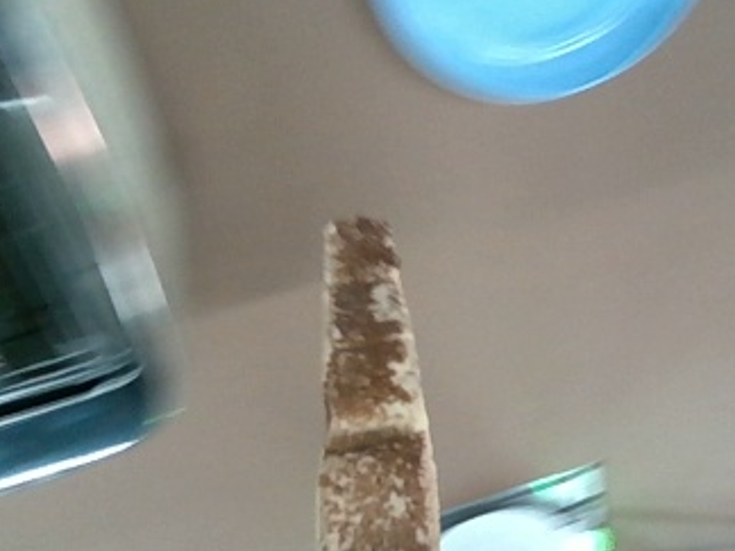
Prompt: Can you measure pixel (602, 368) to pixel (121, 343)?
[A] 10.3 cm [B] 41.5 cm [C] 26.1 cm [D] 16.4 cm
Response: [B] 41.5 cm

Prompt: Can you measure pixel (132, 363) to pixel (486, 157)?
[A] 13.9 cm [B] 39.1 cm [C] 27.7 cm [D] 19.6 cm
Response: [C] 27.7 cm

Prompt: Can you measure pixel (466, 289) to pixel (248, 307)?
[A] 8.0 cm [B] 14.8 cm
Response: [B] 14.8 cm

